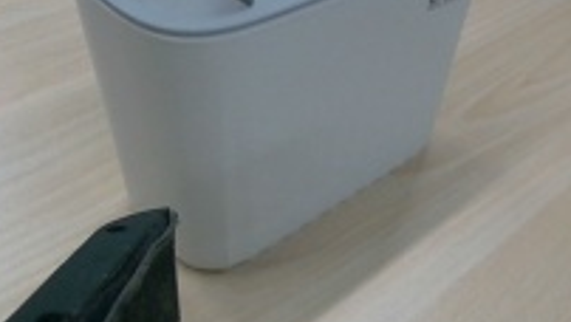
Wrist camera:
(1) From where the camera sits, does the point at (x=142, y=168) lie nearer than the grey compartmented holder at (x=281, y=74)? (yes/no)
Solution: no
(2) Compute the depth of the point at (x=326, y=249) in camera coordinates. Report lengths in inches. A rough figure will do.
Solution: 10 in
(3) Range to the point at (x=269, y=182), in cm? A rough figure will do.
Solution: 22 cm
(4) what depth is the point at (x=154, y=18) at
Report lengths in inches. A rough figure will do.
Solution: 7 in
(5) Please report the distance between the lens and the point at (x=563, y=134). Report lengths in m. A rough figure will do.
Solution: 0.32 m
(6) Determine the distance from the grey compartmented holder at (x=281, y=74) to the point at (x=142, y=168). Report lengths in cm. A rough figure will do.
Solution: 6 cm
